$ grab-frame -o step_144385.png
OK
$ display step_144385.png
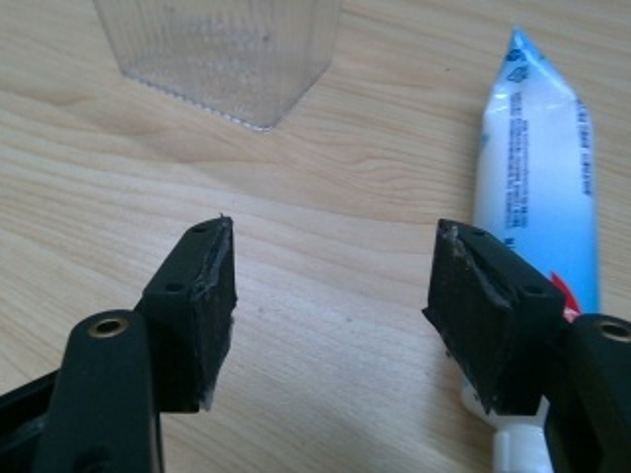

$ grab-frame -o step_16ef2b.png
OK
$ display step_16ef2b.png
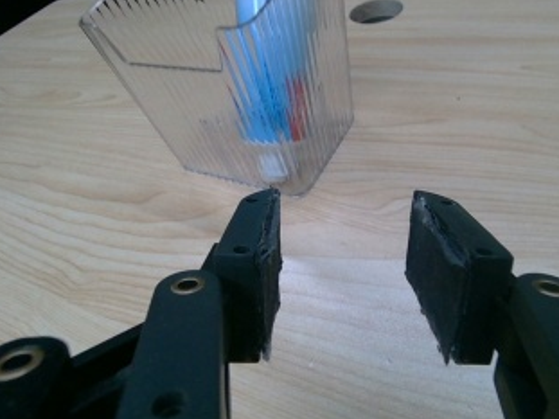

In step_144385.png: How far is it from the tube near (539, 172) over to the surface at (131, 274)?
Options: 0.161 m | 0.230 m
0.161 m
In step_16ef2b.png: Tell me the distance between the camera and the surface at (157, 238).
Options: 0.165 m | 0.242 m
0.242 m
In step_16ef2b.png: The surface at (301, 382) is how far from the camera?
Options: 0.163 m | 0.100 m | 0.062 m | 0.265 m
0.163 m
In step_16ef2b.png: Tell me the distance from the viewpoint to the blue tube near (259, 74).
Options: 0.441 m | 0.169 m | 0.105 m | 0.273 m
0.169 m
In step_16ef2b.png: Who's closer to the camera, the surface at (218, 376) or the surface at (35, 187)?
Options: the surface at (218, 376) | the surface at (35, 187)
the surface at (218, 376)
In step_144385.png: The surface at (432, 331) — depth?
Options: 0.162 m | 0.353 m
0.162 m
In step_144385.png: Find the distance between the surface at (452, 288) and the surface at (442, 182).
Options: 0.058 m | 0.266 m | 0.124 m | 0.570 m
0.124 m
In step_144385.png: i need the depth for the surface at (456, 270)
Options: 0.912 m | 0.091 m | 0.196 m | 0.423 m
0.091 m
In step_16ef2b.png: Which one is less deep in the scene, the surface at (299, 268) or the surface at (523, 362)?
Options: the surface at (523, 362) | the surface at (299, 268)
the surface at (523, 362)
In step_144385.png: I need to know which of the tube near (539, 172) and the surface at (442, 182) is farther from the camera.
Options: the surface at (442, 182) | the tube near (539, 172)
the surface at (442, 182)
